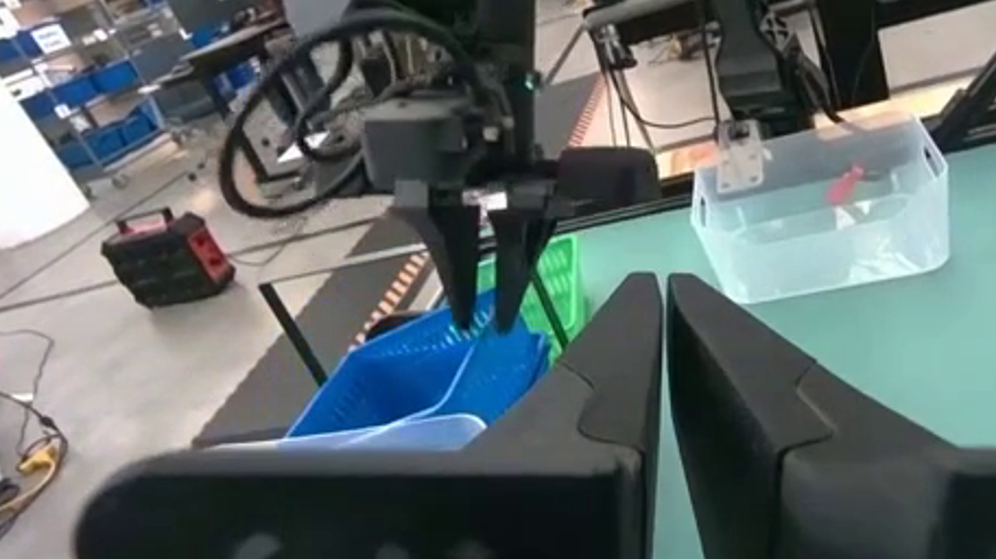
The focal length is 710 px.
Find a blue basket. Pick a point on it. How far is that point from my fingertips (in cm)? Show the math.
Where the fingertips would meet: pixel (664, 303), depth ≈ 11.0 cm
Blue basket: pixel (433, 370), depth ≈ 47.4 cm
Forward = object depth - fingertip depth = 47.4 - 11.0 = 36.4 cm
Right of the fingertips ≈ -12.1 cm
Down from the fingertips ≈ 10.9 cm
Total distance = sqrt(forward^2 + right^2 + down^2) = sqrt(36.4^2 + (-12.1)^2 + 10.9^2) = 39.9 cm
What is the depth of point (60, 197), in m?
4.754
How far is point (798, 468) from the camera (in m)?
0.055
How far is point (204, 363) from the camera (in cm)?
274.9
